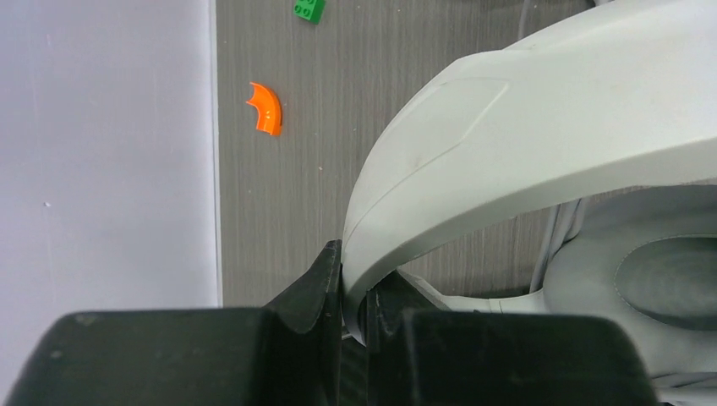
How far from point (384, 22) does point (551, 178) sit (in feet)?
1.464

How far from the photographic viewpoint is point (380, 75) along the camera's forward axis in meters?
0.465

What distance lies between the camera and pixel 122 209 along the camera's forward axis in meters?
0.519

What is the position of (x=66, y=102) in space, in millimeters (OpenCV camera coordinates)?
(-365, -128, 452)

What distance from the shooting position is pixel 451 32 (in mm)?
417

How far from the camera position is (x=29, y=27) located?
16.40 inches

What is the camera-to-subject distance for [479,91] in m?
0.088

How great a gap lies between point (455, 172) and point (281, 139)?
0.499 meters

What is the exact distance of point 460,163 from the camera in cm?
8.1

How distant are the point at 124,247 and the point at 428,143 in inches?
22.37

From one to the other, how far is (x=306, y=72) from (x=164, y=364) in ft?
1.743

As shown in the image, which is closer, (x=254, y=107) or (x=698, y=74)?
(x=698, y=74)

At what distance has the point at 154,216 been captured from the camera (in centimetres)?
56.2

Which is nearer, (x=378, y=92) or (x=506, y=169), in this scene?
(x=506, y=169)

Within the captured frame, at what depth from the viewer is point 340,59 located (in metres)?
0.490

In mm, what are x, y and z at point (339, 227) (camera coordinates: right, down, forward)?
(-27, 31, 518)

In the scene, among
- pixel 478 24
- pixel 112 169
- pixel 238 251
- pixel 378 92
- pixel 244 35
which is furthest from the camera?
pixel 238 251

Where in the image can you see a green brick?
(309, 9)
